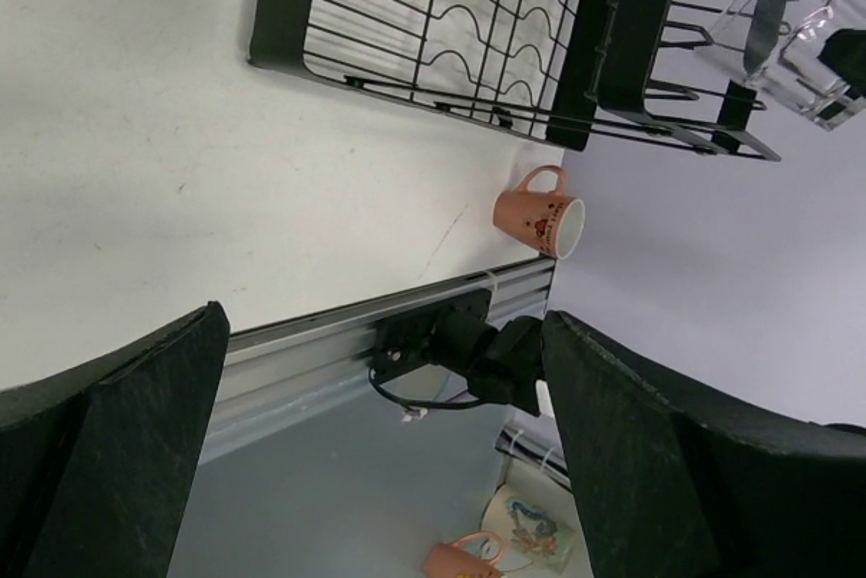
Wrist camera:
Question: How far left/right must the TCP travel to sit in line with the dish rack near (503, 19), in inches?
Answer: right: 3.6 inches

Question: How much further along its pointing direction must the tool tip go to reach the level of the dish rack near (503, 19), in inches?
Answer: roughly 16.2 inches

